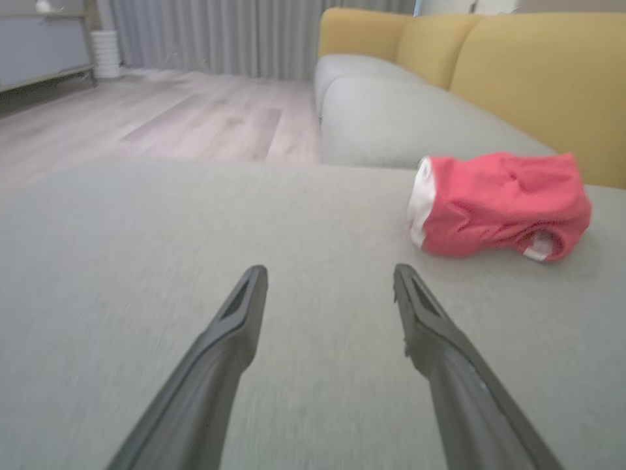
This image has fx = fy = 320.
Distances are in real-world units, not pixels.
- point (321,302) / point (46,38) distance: 2756 millimetres
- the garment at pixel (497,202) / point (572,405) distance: 167 millimetres
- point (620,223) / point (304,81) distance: 3518 millimetres
